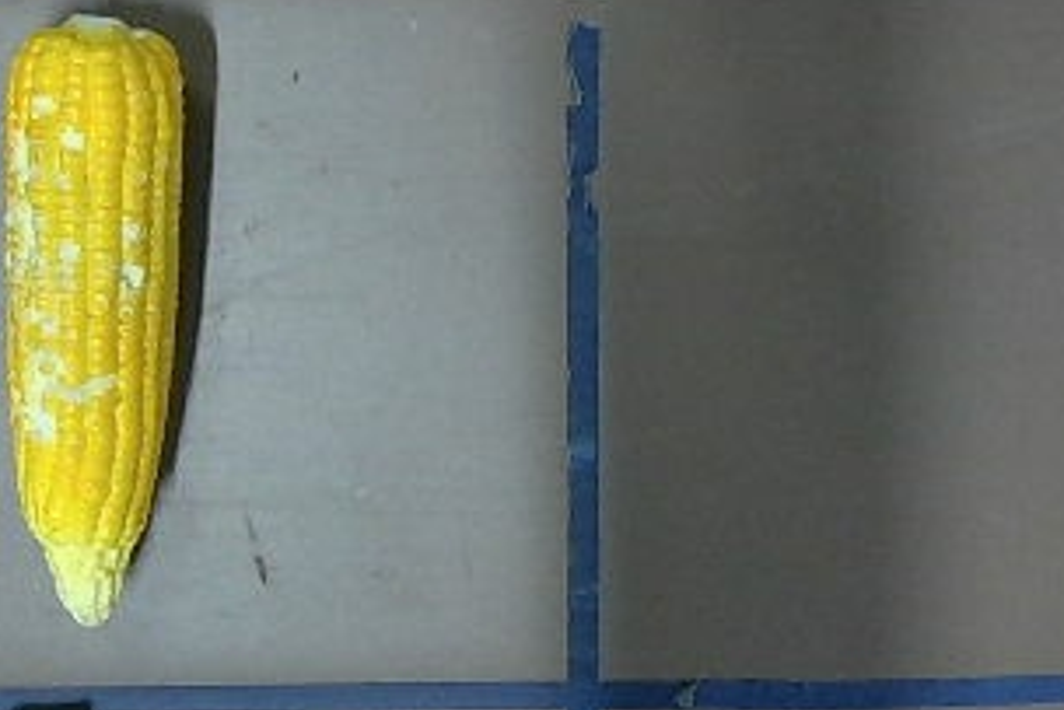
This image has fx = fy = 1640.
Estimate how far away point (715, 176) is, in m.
0.48
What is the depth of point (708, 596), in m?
0.51
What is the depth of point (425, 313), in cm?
49.4
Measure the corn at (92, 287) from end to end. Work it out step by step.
Physical size ≈ 18.1 cm
Endpoints: (92, 19), (92, 624)
Size in the image = 624 - 19 = 605 px
